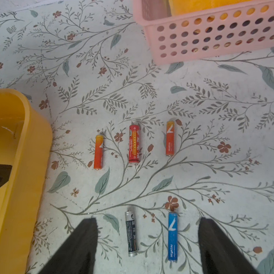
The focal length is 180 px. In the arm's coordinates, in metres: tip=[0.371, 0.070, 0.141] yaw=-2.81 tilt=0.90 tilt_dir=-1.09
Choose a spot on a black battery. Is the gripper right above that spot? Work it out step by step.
Black battery: pixel (130, 233)
Where the gripper would land: (167, 222)
Offset right in the image: about -0.041 m
Offset up in the image: about -0.011 m
Image right, in the arm's axes = (cos(yaw), sin(yaw)) = (cos(-2.81), sin(-2.81)) = (-0.946, -0.326)
Image up, in the arm's axes = (-sin(yaw), cos(yaw)) = (0.326, -0.946)
Move = offset right * image right + offset up * image up = -0.041 * (-0.946, -0.326) + (-0.011) * (0.326, -0.946) = (0.035, 0.024) m
New position = tip + move = (0.371, 0.070) + (0.035, 0.024) = (0.406, 0.094) m
Length of the move = sqrt(0.035^2 + 0.024^2) = 0.042 m
Lined up (within 0.02 m)? 0.042 >= 0.02, so no
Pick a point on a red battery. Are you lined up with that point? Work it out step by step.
Red battery: pixel (135, 143)
Where the gripper would land: (167, 222)
Offset right in the image: about -0.038 m
Offset up in the image: about 0.086 m
Image right, in the arm's axes = (cos(yaw), sin(yaw)) = (cos(-2.81), sin(-2.81)) = (-0.946, -0.326)
Image up, in the arm's axes = (-sin(yaw), cos(yaw)) = (0.326, -0.946)
Move = offset right * image right + offset up * image up = -0.038 * (-0.946, -0.326) + 0.086 * (0.326, -0.946) = (0.064, -0.069) m
New position = tip + move = (0.371, 0.070) + (0.064, -0.069) = (0.435, 0.001) m
Length of the move = sqrt(0.064^2 + (-0.069)^2) = 0.094 m
Lined up (within 0.02 m)? 0.094 >= 0.02, so no
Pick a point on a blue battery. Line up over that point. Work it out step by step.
Blue battery: pixel (171, 236)
Where the gripper would land: (167, 222)
Offset right in the image: about 0.004 m
Offset up in the image: about -0.013 m
Image right, in the arm's axes = (cos(yaw), sin(yaw)) = (cos(-2.81), sin(-2.81)) = (-0.946, -0.326)
Image up, in the arm's axes = (-sin(yaw), cos(yaw)) = (0.326, -0.946)
Move = offset right * image right + offset up * image up = 0.004 * (-0.946, -0.326) + (-0.013) * (0.326, -0.946) = (-0.008, 0.011) m
New position = tip + move = (0.371, 0.070) + (-0.008, 0.011) = (0.363, 0.081) m
Length of the move = sqrt((-0.008)^2 + 0.011^2) = 0.014 m
Lined up before moving (within 0.02 m)? 0.014 < 0.02, so yes
